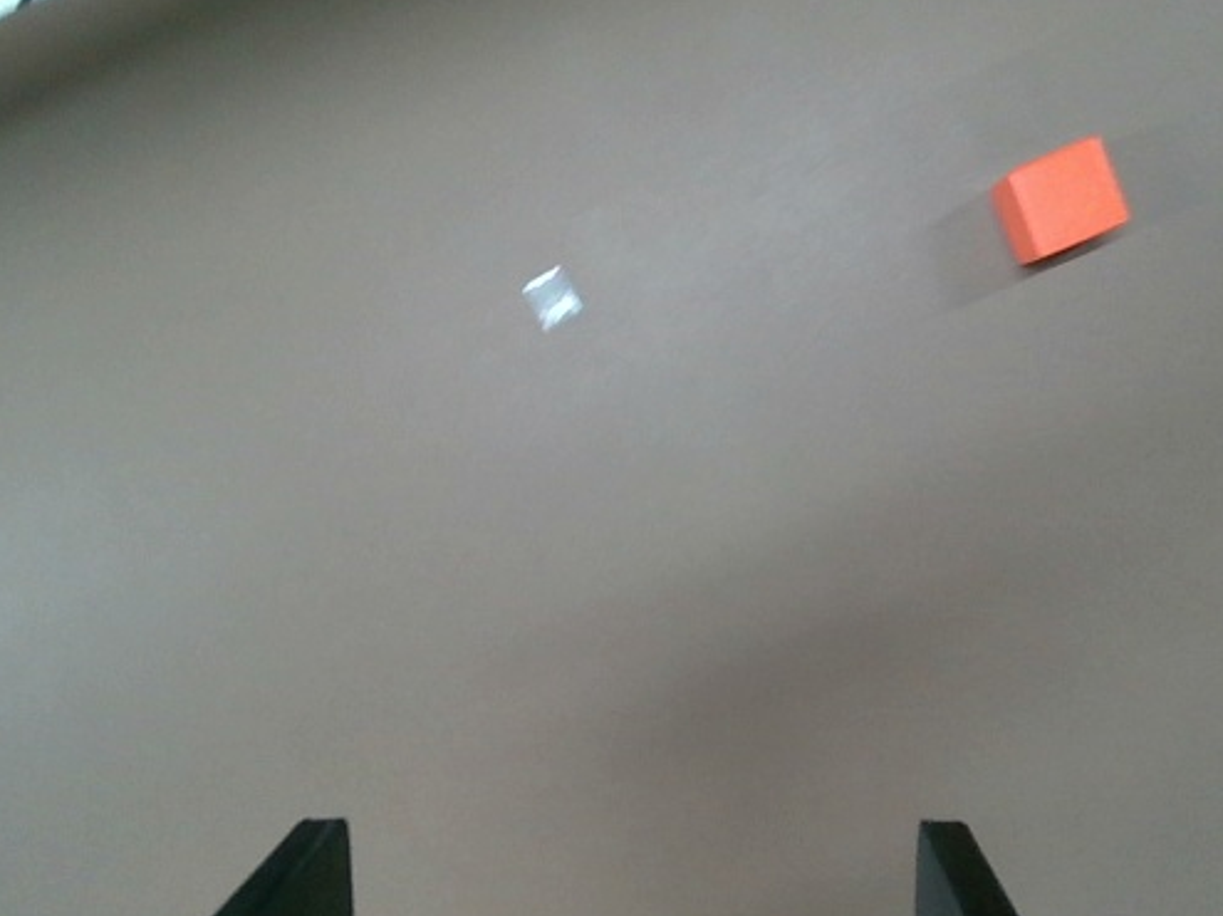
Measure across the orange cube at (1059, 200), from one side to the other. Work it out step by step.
Physical size ≈ 4.9 cm
Edge pixels: (1042, 159), (1078, 243)
Apparent size = √((1078 − 1042)² + (243 − 159)²) = 91 px
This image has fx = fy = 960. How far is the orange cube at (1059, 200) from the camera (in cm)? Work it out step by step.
Depth = focal length × physical size ÷ apparent size = 960 × 4.9 ÷ 91 = 51.7 cm
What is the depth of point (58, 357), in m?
0.605
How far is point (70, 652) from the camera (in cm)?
62.8
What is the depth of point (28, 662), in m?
0.631
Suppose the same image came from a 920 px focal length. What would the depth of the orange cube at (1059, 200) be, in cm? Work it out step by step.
Depth = focal length × physical size ÷ apparent size = 920 × 4.9 ÷ 91 = 49.5 cm
